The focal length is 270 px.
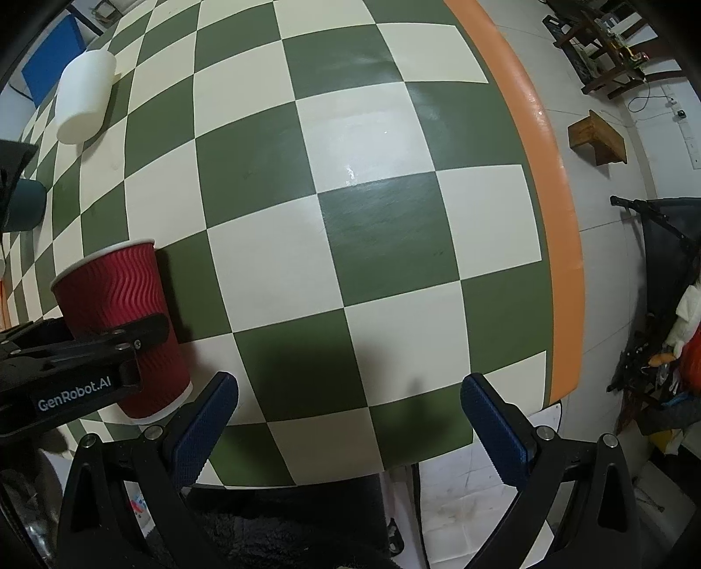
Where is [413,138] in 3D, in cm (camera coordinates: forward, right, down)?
(15.9, 4.4, -10.9)

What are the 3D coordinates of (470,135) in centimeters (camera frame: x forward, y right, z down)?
(15.7, 8.9, -11.9)

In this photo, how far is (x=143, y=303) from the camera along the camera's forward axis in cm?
13.3

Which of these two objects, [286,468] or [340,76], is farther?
[286,468]

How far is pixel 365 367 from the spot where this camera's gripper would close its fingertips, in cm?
5.7

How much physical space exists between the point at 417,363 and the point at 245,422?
145mm

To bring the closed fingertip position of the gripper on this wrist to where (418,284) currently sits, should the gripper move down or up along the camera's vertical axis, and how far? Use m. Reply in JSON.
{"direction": "up", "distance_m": 0.045}

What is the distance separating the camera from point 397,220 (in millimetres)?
168

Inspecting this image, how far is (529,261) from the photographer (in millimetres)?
171

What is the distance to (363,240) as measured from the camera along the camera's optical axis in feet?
0.56

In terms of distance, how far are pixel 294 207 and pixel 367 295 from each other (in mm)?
75

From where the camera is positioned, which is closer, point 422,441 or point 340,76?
point 340,76

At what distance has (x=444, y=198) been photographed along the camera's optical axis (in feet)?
0.54

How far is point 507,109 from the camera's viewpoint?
0.15 metres

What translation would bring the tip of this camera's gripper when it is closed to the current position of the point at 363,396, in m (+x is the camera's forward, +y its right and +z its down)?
(0.059, 0.010, 0.036)

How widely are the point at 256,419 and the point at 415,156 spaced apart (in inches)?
9.04

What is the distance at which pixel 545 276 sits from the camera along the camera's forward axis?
173 mm

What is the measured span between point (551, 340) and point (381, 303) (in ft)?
0.51

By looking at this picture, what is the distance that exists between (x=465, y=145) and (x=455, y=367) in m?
0.16

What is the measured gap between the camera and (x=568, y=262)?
0.17 meters

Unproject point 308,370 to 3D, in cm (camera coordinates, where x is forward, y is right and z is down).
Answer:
(18.5, -2.9, 5.2)

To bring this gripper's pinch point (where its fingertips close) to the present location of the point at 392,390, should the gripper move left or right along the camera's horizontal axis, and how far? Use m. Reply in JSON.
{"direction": "right", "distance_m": 0.031}

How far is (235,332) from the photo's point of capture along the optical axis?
181 mm

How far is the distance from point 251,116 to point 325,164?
0.237 ft
